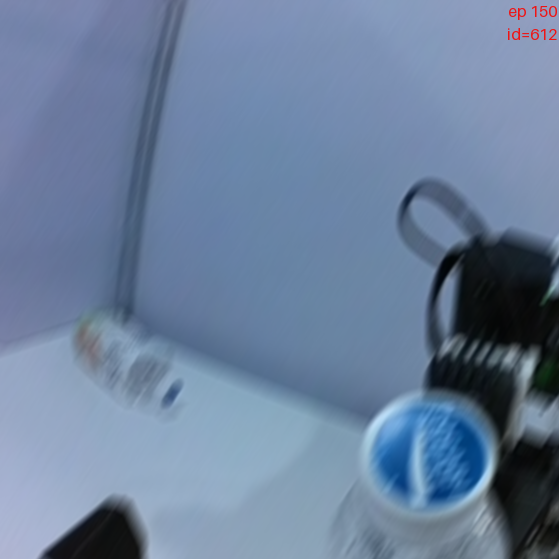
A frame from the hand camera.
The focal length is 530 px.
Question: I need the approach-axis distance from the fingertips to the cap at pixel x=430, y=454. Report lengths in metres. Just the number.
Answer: 0.019

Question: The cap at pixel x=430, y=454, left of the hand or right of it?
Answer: right

